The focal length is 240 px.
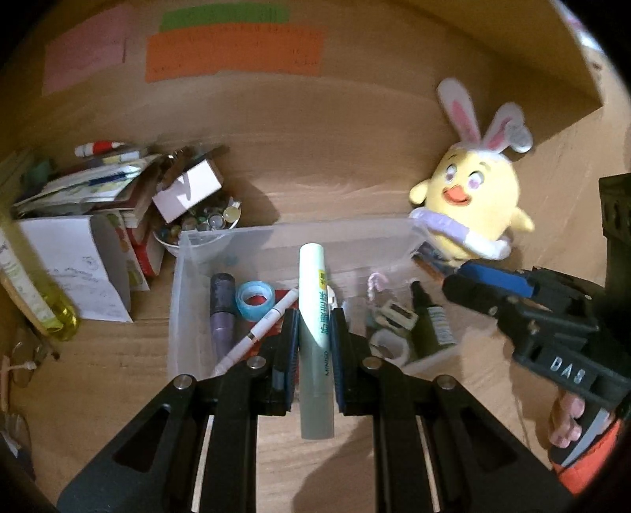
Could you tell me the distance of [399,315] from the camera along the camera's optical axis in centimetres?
20.6

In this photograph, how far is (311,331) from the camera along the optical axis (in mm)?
112

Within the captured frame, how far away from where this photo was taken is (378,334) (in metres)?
0.206

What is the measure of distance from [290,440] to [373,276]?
190mm

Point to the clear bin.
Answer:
(175,315)

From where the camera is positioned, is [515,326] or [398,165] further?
[398,165]

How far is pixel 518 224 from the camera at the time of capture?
0.792 feet

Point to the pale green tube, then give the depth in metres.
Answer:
(313, 327), 0.113 metres

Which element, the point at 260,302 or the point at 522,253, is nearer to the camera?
the point at 260,302

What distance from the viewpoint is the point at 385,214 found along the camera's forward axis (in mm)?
412

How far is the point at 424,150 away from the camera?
0.343 m

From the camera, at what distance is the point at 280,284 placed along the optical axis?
0.266 meters

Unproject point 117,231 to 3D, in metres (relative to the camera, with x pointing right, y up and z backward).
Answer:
(-0.191, 0.024, -0.176)

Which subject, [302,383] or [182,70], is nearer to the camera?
[302,383]

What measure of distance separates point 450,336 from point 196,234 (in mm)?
250

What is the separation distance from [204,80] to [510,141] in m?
0.422

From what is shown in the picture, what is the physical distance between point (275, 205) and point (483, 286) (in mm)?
288

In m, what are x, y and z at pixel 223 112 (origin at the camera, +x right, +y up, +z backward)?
(-0.108, 0.168, -0.233)

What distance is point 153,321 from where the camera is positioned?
20.6 centimetres
